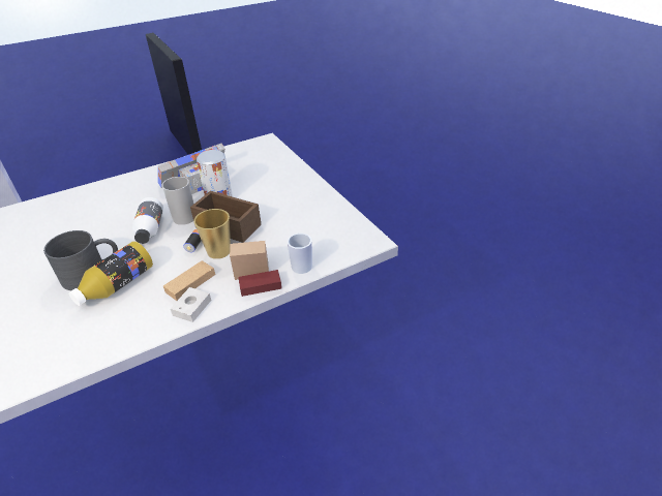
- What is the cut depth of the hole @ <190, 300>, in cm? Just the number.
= 1.1
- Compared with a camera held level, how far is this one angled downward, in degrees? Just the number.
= 40
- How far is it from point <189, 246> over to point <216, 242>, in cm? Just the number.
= 8.0
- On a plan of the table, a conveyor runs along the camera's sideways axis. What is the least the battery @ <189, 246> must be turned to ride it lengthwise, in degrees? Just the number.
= 78
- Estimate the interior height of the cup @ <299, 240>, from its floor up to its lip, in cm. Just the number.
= 6.5
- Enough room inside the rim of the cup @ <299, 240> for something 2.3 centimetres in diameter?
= yep
